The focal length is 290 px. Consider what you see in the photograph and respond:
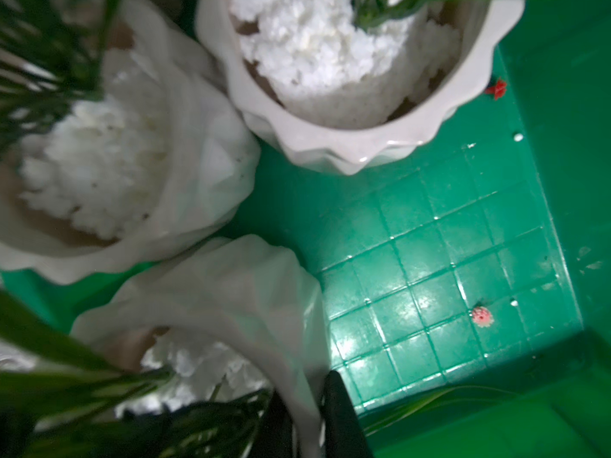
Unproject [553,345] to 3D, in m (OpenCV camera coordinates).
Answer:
(0.148, 0.065, 0.168)

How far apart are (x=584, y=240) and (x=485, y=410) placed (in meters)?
0.108

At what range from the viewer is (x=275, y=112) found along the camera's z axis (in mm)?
90

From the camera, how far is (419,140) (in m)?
0.088

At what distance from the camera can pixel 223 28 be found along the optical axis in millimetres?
87

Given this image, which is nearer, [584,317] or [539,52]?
[539,52]

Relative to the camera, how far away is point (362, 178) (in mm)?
156

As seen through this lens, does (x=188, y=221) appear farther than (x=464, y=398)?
No

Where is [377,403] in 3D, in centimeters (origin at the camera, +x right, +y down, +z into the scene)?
(4.5, 10.1, 17.8)

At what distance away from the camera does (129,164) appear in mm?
107

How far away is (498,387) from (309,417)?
16.0cm

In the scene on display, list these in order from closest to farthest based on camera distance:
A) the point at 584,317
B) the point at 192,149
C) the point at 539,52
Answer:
the point at 192,149, the point at 539,52, the point at 584,317

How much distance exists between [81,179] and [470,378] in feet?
0.720

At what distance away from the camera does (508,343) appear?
0.554 ft

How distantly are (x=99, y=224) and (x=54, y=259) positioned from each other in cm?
1.7

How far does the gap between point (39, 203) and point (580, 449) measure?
0.265 metres

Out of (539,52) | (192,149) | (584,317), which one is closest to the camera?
(192,149)

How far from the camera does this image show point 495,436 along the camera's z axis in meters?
0.164

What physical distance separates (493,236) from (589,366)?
9.8 cm

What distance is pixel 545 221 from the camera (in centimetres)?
15.6

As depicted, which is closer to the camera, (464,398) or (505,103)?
(505,103)

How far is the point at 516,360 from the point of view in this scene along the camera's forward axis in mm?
171

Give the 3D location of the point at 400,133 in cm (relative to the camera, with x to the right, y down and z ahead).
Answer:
(2.9, -2.7, 8.8)
